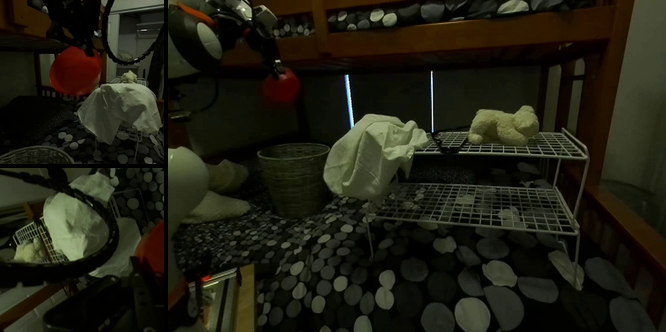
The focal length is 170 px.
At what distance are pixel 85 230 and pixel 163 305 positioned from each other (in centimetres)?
39.7

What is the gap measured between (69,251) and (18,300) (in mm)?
1478

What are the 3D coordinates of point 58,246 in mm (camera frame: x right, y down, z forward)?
(-74, -12, 561)

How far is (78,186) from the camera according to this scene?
0.504 meters

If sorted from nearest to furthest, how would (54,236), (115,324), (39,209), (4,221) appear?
(115,324), (54,236), (39,209), (4,221)

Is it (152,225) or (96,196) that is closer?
(96,196)

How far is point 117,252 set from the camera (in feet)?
1.853

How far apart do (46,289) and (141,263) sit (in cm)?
110.3

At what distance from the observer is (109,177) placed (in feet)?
2.694

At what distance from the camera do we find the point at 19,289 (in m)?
1.863

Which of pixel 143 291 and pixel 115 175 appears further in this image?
pixel 115 175

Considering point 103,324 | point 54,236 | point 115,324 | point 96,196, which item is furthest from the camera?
point 54,236

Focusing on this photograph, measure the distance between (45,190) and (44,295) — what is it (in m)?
1.469

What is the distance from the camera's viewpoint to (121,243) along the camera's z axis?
1.893 feet

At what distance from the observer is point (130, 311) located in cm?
8.8

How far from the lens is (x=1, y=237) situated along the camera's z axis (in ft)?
7.090

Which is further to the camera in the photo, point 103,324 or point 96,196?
point 96,196

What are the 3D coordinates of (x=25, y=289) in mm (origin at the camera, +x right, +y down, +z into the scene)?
(-581, 415, 1862)

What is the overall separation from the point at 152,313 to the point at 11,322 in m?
1.107

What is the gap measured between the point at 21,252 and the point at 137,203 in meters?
0.564

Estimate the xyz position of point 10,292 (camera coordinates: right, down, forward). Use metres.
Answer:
(-0.717, 0.435, 1.830)

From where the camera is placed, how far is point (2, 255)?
2.361 metres

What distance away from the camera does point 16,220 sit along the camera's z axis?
224.9 cm
